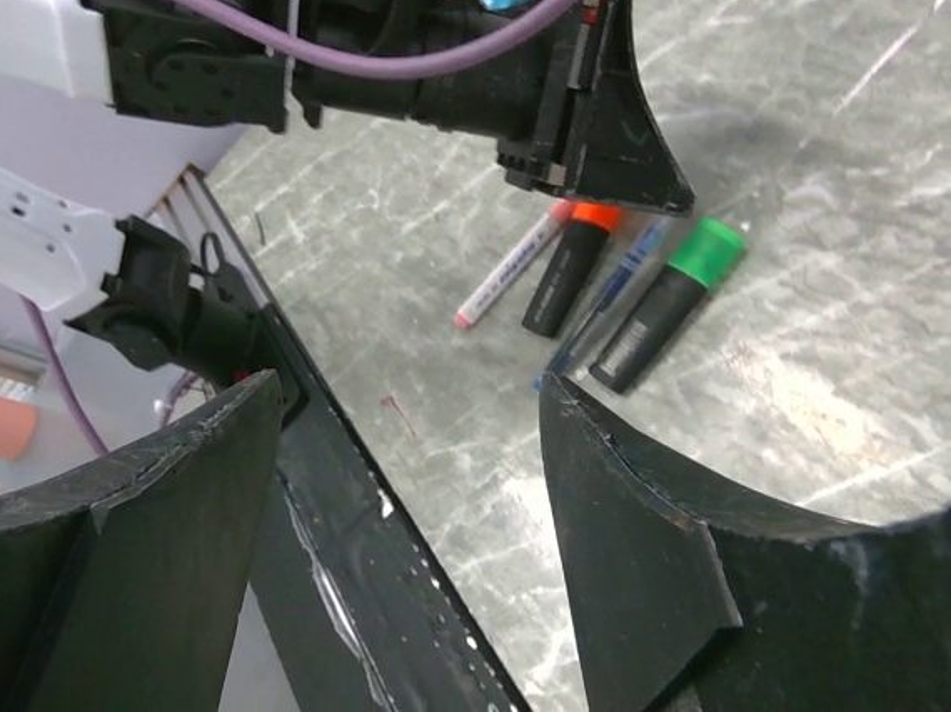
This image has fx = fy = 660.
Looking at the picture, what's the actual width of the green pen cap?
1 in
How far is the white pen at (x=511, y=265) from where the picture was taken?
17 in
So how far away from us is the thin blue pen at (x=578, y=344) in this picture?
15 in
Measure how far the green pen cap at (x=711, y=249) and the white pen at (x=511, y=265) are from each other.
5 in
